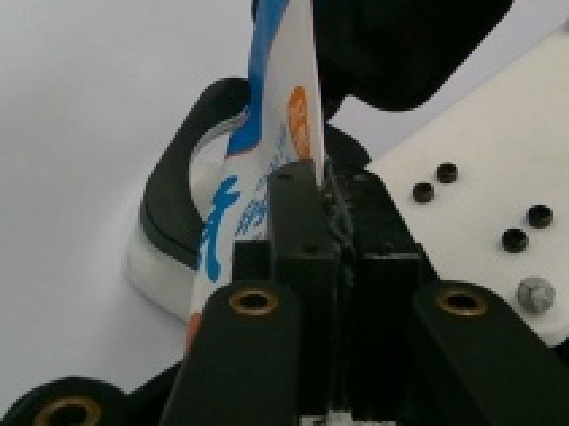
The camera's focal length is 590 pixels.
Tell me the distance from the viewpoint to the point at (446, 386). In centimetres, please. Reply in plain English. The distance from the camera to the point at (446, 386) is 6.6 centimeters.
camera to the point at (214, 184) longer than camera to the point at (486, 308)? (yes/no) yes
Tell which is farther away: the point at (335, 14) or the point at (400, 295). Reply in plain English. Of the point at (335, 14) and the point at (400, 295), the more distant from the viewpoint is the point at (335, 14).
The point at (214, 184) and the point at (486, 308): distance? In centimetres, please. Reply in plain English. A straight line from the point at (214, 184) to the point at (486, 308) would be 13.7 centimeters long.
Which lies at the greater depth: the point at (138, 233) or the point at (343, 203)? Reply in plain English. Given the point at (138, 233) and the point at (343, 203), the farther one from the lens is the point at (138, 233).
